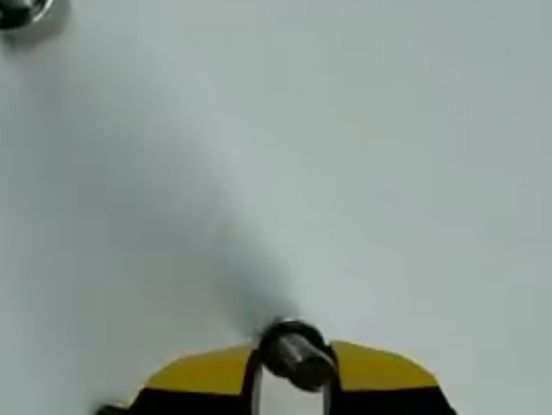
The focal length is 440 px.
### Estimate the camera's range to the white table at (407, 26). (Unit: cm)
17.2 cm.

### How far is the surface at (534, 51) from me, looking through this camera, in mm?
179 mm.

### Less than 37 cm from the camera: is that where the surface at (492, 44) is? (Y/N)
Y.

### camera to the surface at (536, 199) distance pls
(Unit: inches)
6.5 in.

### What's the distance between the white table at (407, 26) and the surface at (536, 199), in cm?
9.3 cm.

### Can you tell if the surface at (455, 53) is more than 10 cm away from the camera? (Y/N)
Y.

